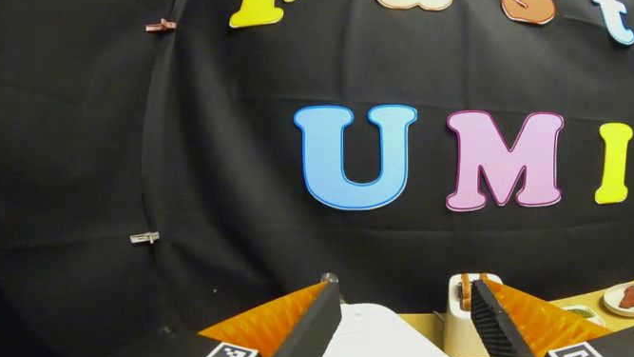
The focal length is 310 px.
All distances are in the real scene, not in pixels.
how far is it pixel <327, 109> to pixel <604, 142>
About 33.4 inches

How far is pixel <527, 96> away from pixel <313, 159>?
About 24.8 inches

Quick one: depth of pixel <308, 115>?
About 31.7 inches

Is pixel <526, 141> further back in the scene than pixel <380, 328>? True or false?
True

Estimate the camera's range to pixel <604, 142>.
About 23.6 inches

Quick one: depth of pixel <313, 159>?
About 32.1 inches

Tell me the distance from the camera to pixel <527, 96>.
About 25.9 inches

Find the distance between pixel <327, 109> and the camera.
About 31.2 inches

